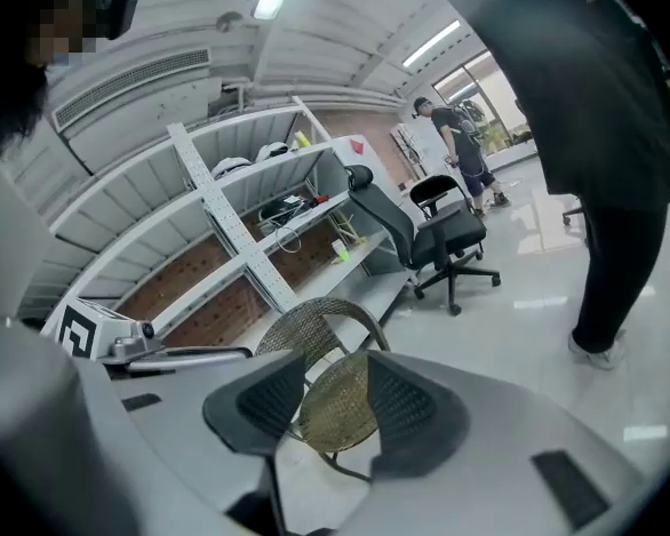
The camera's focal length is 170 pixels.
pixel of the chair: [330, 404]
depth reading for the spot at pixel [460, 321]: 89 cm.
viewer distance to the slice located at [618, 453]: Not visible.
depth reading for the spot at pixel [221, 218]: 77 cm.
